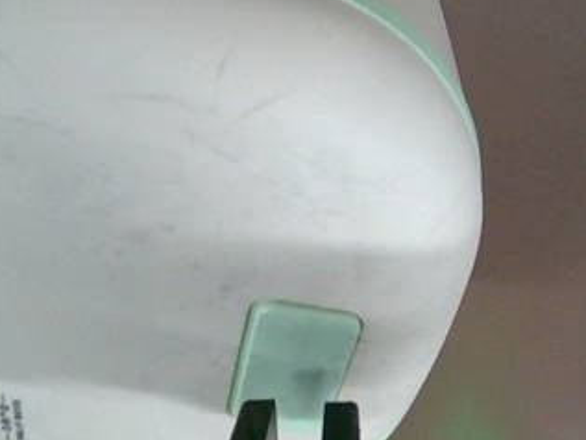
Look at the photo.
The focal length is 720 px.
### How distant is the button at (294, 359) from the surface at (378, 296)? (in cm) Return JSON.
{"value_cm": 2.7}

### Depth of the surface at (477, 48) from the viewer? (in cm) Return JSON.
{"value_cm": 30.9}

